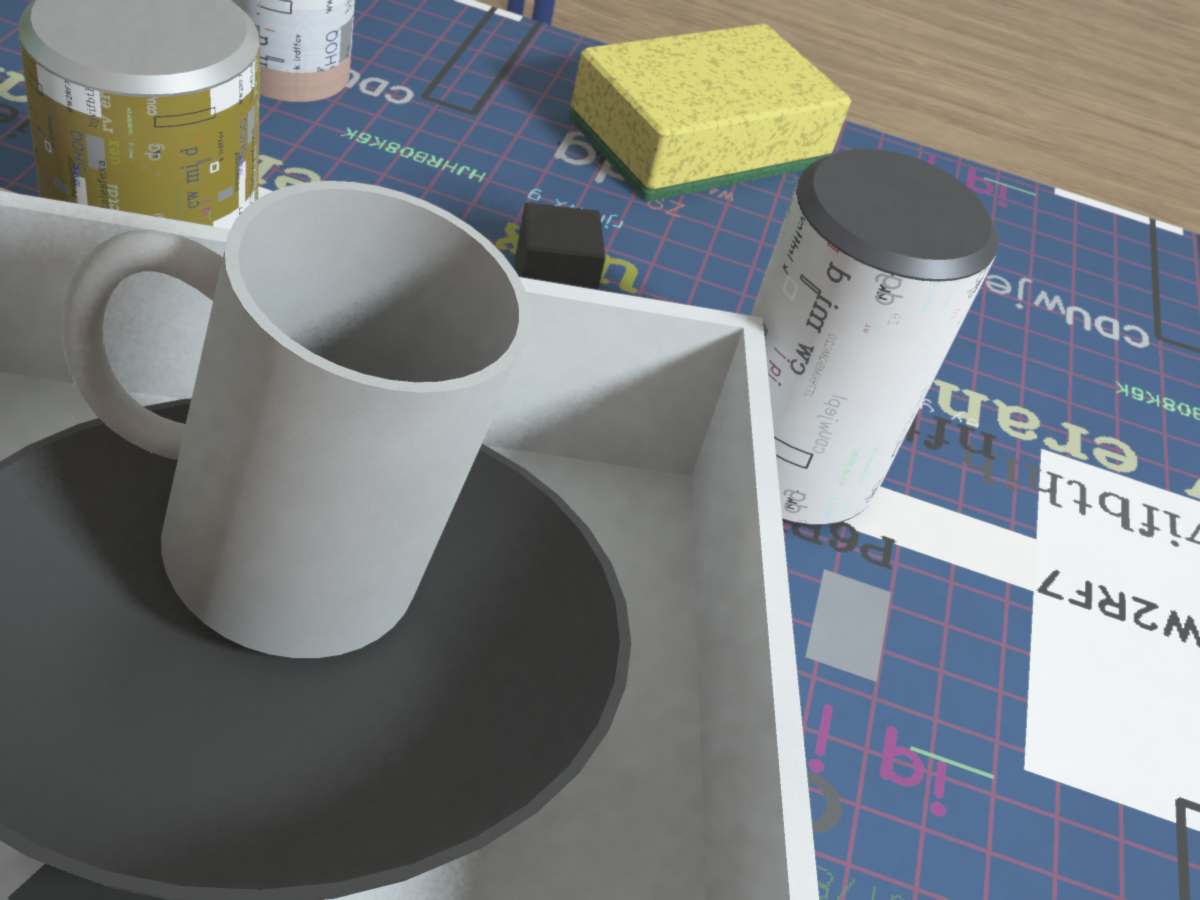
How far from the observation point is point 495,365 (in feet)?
0.992

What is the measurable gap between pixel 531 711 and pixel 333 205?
13.8 centimetres

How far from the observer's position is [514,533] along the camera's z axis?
38.8 cm

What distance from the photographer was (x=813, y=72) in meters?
0.641

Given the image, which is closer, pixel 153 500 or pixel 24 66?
pixel 153 500

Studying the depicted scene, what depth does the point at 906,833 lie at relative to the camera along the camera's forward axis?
0.400 meters

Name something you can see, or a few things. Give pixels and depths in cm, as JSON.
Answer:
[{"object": "sponge", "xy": [705, 109], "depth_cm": 59.8}, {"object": "block", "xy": [561, 245], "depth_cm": 51.9}]

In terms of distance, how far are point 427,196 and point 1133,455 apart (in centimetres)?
31.7

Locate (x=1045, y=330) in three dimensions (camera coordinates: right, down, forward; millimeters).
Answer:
(200, -54, 595)

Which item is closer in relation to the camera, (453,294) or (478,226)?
(453,294)

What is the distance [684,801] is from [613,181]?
0.318 metres

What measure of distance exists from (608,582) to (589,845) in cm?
7.7

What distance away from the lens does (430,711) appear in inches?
13.87

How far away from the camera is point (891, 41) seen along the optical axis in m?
2.372

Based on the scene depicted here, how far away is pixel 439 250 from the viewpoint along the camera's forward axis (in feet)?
1.114

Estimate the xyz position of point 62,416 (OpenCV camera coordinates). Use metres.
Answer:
(-0.181, -0.011, 0.447)

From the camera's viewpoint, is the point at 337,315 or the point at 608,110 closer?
the point at 337,315

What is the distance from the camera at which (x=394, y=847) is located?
303mm
